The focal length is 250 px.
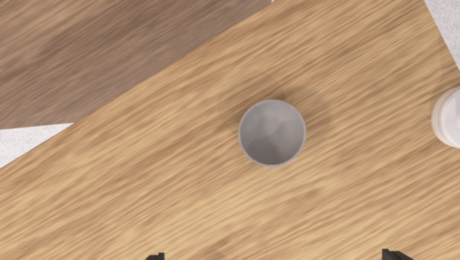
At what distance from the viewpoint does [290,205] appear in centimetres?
37.9

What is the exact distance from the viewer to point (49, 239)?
1.287 feet

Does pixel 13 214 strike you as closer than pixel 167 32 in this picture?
Yes

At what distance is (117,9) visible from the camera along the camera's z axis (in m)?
0.471

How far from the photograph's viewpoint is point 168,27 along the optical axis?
66.1cm

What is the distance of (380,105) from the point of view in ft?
1.190

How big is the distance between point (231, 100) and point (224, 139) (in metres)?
0.060

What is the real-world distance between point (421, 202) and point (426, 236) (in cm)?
5.3

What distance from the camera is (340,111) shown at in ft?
1.196

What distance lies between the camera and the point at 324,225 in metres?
0.381

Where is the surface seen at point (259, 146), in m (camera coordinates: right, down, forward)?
(0.044, 0.024, 0.367)

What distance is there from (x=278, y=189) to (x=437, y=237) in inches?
10.08

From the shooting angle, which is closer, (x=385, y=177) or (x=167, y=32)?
(x=385, y=177)

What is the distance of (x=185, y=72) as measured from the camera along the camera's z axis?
0.364 m

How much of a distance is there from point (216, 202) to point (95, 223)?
7.64 inches

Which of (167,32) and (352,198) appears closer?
(352,198)

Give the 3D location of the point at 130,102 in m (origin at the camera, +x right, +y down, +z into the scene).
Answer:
(-0.148, -0.042, 0.370)
